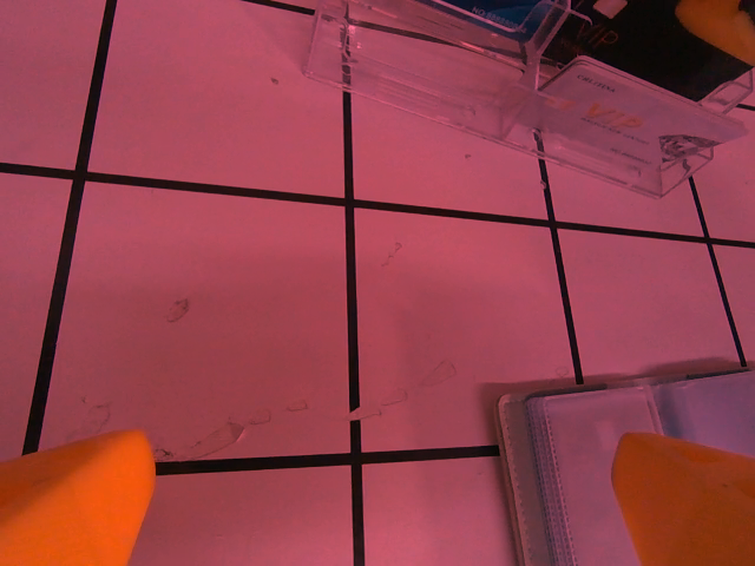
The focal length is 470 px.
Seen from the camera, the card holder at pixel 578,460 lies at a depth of 174 mm.
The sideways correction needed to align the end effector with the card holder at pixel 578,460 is 75 mm right.
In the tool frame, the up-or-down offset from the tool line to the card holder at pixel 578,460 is 64 mm down.
